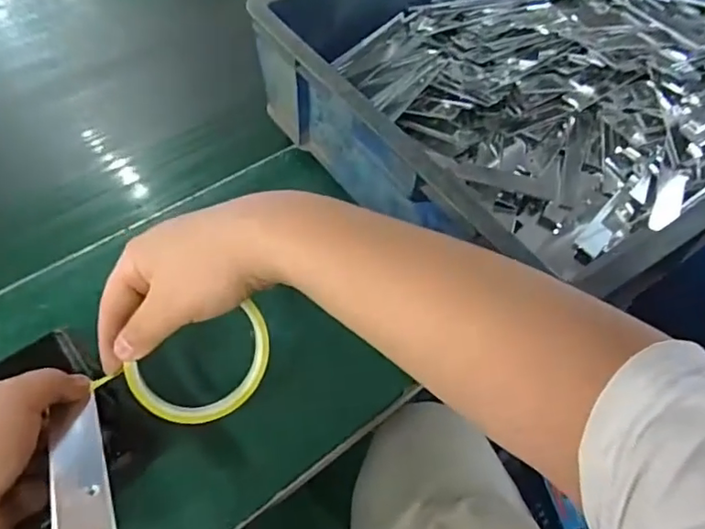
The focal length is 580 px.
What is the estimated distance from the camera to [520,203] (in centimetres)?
58.5

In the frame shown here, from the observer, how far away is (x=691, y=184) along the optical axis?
550 millimetres

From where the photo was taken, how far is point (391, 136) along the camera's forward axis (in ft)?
1.466

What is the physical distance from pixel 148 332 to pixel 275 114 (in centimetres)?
35.0

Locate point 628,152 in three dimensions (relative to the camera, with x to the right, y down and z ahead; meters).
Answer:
(0.298, -0.120, 0.617)

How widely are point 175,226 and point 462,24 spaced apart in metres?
0.456

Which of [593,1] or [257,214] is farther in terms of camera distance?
[593,1]

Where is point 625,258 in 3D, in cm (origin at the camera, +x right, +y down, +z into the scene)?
(19.2, -0.4, 39.9)

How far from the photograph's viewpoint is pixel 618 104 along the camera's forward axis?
2.168ft

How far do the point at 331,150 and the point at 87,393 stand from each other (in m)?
0.320

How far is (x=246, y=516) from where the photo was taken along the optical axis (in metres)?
0.399

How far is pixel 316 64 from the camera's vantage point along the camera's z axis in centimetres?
51.0

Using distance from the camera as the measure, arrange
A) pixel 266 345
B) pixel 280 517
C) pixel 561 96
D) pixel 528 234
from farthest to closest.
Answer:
1. pixel 280 517
2. pixel 561 96
3. pixel 528 234
4. pixel 266 345

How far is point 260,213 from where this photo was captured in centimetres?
33.5

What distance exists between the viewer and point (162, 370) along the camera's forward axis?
455 millimetres

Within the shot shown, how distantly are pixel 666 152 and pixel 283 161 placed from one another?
15.26 inches

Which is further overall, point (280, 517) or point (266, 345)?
point (280, 517)

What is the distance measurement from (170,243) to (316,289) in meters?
0.089

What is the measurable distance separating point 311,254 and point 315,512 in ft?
2.758

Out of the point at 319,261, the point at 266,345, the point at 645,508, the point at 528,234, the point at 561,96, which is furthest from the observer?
the point at 561,96

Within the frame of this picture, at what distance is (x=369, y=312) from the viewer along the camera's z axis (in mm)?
330

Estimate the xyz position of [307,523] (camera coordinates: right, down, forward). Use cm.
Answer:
(-8.1, 47.0, 103.0)

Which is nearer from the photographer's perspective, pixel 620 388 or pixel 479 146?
pixel 620 388
